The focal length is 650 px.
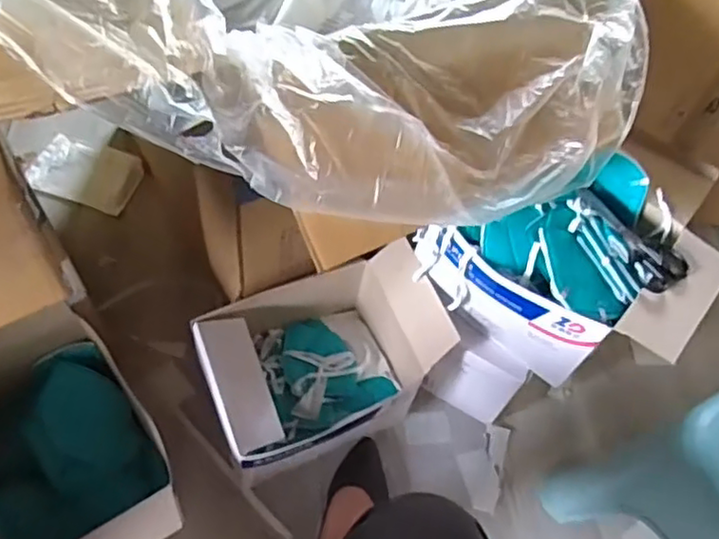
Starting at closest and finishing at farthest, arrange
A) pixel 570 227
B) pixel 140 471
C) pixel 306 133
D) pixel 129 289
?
pixel 306 133, pixel 570 227, pixel 140 471, pixel 129 289

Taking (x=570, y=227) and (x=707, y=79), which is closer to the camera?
(x=570, y=227)

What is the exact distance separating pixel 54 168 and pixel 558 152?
907 mm

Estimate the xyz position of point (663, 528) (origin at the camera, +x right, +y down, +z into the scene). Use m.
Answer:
(0.353, 0.300, 0.758)

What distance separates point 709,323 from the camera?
44.21 inches

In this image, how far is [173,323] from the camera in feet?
3.510

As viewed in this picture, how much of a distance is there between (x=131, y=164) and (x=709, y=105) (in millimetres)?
979

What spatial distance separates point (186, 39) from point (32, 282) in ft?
0.779

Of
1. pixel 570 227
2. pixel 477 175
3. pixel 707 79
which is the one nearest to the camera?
pixel 477 175

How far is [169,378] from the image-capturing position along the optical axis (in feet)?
3.361

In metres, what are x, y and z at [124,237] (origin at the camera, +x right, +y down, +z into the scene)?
(-0.407, -0.055, 1.134)

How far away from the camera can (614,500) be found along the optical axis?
0.829 meters

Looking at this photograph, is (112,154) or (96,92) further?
(112,154)

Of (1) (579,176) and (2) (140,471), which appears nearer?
(1) (579,176)

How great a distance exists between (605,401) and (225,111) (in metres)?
0.815

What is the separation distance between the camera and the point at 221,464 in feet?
3.127

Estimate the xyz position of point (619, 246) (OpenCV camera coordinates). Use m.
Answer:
(0.305, -0.027, 0.767)

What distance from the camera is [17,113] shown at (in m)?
0.509

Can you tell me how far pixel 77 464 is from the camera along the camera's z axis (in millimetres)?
880

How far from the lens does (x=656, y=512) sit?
2.510 ft

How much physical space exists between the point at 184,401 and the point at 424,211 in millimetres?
577

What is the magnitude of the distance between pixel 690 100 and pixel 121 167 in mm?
965

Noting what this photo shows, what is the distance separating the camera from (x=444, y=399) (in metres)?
1.034
